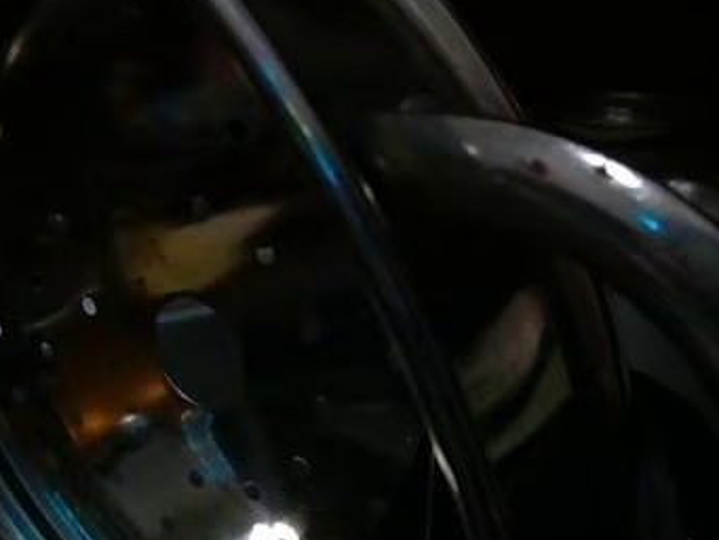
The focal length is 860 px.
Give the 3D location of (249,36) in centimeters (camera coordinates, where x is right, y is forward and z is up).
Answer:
(-0.8, 6.4, 1.7)

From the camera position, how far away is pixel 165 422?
17.0 centimetres

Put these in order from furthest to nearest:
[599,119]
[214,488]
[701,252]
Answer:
[599,119], [214,488], [701,252]

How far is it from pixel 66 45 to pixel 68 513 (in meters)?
0.096

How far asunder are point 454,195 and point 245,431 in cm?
10.1

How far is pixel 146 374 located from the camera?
16.7 cm

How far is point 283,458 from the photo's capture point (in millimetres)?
153

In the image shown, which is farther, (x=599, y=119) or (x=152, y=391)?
(x=599, y=119)

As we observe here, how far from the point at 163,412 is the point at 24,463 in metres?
0.037

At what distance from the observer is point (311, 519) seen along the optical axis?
15.4cm

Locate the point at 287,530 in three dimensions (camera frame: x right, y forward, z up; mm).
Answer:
(-13, 158, -48)

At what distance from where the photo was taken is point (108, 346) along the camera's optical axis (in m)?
0.171

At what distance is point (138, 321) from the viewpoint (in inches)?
6.44

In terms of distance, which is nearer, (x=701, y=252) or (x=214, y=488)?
(x=701, y=252)

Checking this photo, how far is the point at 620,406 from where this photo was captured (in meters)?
0.074

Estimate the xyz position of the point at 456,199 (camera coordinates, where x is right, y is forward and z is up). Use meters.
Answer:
(0.008, 0.065, 0.005)

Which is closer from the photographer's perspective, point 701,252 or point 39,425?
point 701,252

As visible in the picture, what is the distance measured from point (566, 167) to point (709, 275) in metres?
0.014

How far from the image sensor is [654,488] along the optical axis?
0.234 ft

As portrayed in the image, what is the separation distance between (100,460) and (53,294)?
0.118 feet

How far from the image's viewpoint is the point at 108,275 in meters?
0.164

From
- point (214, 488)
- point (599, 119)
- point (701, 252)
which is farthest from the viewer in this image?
point (599, 119)

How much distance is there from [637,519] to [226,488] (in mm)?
108
